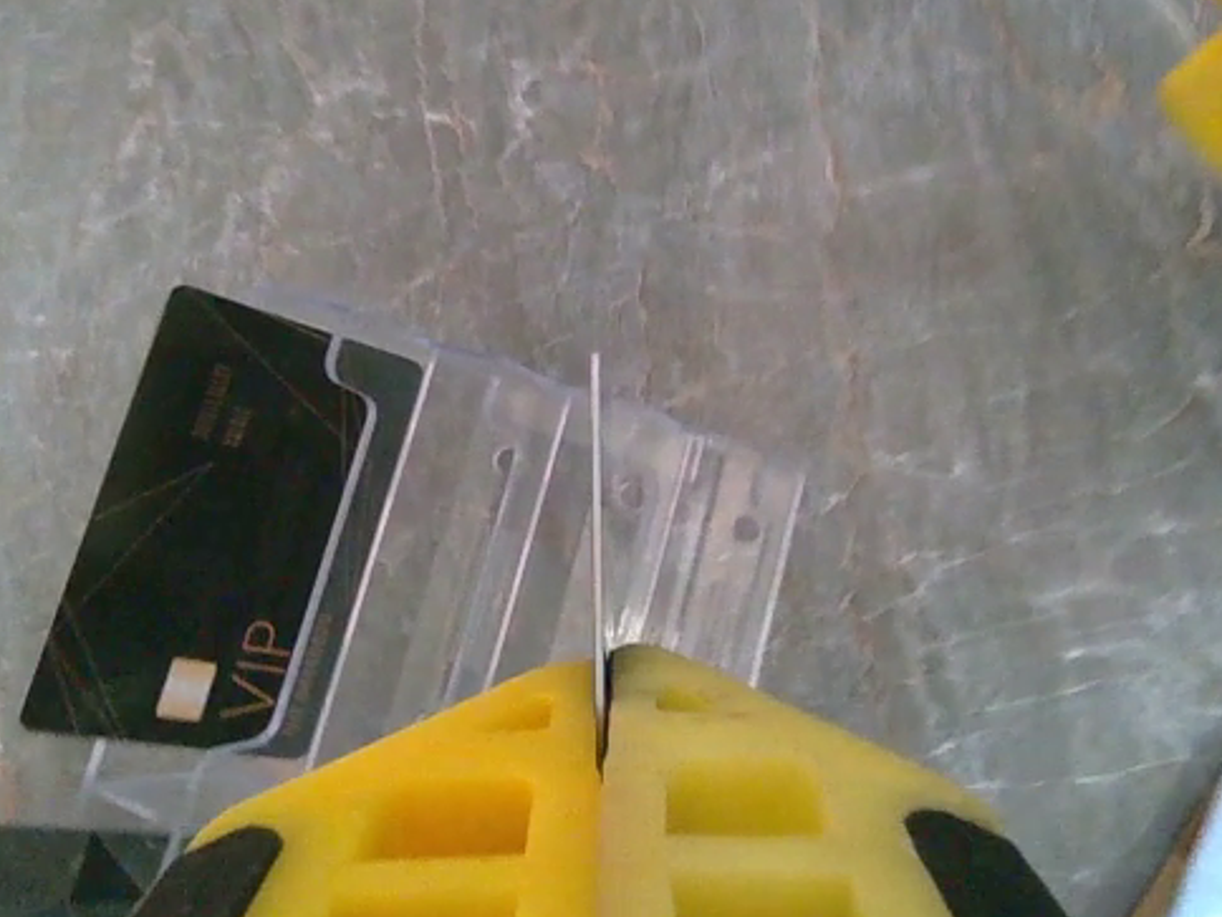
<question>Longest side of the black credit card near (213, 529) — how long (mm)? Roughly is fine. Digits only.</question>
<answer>83</answer>
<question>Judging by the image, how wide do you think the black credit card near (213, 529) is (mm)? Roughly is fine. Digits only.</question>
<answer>45</answer>
